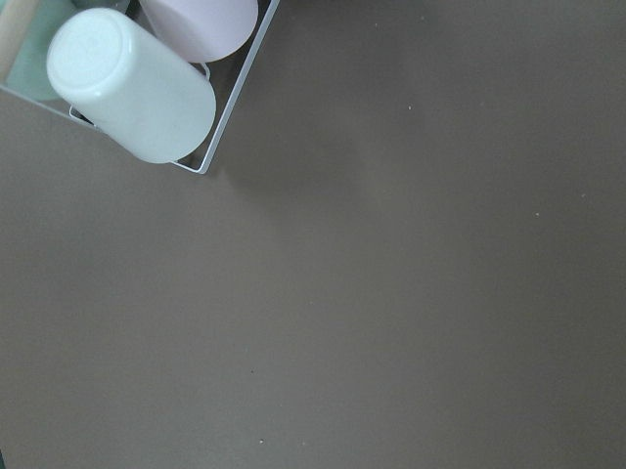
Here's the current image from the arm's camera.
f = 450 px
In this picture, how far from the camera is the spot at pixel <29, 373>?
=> 17 inches
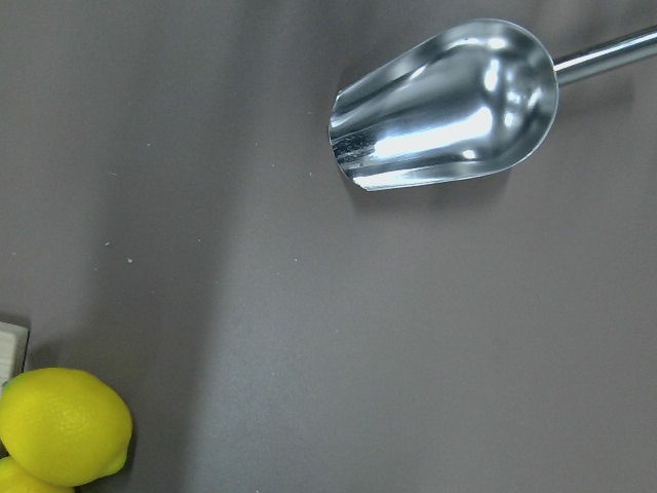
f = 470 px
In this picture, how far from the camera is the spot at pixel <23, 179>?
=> 13 inches
